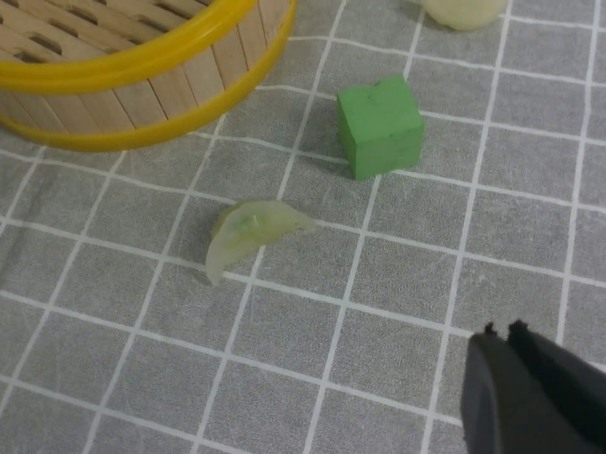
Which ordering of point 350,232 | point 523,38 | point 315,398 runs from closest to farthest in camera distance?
point 315,398, point 350,232, point 523,38

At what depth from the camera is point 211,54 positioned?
305 mm

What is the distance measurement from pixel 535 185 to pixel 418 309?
0.094 m

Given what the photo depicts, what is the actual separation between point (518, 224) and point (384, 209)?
67 millimetres

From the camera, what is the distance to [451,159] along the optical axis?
31.8 centimetres

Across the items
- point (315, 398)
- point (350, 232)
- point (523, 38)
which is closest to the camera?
point (315, 398)

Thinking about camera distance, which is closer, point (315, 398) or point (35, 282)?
point (315, 398)

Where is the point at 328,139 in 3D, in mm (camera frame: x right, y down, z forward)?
(15, -51, 331)

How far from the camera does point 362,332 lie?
277 mm

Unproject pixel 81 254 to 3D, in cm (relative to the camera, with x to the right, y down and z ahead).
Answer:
(-12.1, 1.5, 30.8)

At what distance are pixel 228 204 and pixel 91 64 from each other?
99 mm

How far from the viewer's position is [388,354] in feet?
0.892

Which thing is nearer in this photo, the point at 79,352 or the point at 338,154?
the point at 79,352

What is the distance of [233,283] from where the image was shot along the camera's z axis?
0.968ft

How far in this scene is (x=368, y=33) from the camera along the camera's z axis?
36.3cm

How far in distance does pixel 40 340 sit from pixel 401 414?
0.183 metres

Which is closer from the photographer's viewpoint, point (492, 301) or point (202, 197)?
point (492, 301)

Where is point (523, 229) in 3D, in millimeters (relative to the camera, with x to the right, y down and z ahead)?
(111, 2, 296)

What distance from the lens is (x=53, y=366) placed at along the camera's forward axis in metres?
0.281

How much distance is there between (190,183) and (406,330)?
0.144m

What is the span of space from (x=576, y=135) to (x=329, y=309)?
0.541 ft

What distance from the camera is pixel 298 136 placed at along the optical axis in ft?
1.091

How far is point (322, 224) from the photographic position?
306 millimetres
